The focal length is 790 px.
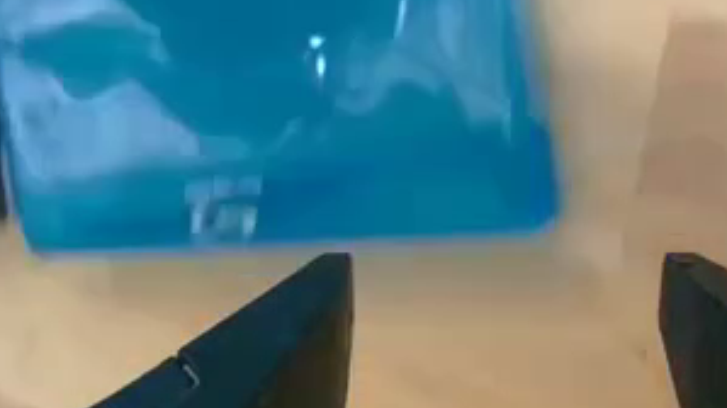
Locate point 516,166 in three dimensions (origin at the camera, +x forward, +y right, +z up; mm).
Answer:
(128, 25, 6)

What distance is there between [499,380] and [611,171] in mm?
46

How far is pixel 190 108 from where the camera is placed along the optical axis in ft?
0.50

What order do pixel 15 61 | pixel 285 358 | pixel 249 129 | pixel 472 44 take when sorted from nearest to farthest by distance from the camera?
pixel 285 358 < pixel 472 44 < pixel 249 129 < pixel 15 61

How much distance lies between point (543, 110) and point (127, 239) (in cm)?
9.2

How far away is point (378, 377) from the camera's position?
0.17 meters

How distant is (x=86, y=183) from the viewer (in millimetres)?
171

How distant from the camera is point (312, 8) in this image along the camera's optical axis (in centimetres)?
13.5

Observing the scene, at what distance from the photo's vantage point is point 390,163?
13.4cm

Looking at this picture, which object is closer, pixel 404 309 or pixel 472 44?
pixel 472 44

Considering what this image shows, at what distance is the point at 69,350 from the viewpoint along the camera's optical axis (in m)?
0.23

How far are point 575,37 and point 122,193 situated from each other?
95mm

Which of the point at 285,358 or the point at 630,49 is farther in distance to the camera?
the point at 630,49

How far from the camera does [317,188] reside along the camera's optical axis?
0.14m

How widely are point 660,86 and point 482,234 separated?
1.66 inches

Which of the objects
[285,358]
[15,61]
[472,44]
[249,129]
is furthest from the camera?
[15,61]

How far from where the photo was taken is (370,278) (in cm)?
16.2

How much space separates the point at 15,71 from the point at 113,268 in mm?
57

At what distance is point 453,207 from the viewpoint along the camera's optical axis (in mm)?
131

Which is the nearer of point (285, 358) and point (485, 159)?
point (285, 358)

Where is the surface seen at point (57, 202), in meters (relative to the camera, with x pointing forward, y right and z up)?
(0.179, -0.065, 0.000)

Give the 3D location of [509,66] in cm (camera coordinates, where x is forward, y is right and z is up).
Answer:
(12.4, 2.3, 2.2)
